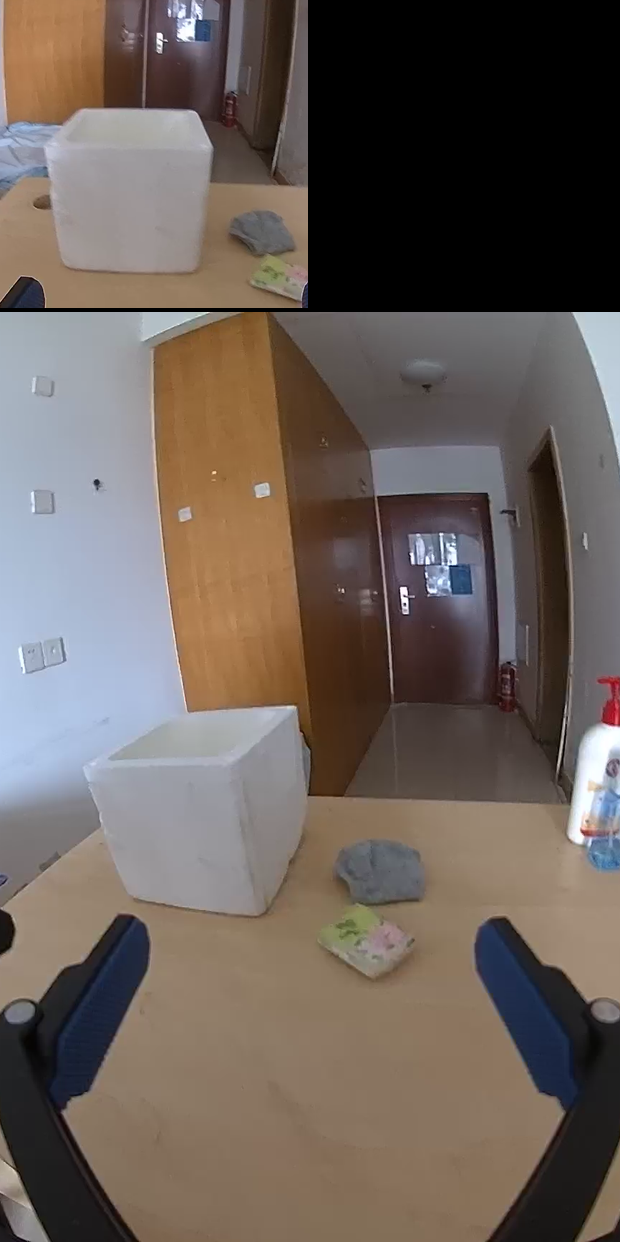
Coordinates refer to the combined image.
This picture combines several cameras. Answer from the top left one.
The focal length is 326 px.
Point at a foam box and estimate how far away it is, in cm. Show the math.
Pixel: (131, 189)
Edges: (49, 190), (208, 190)
Span in the image = 208 - 49 = 159 px
Actual span ≈ 17.0 cm
Distance = focal length * actual span / span in the image = 326 * 17.0 / 159 = 34.9 cm
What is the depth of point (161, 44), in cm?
377.7
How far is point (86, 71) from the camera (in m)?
1.58
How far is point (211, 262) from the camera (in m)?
0.41
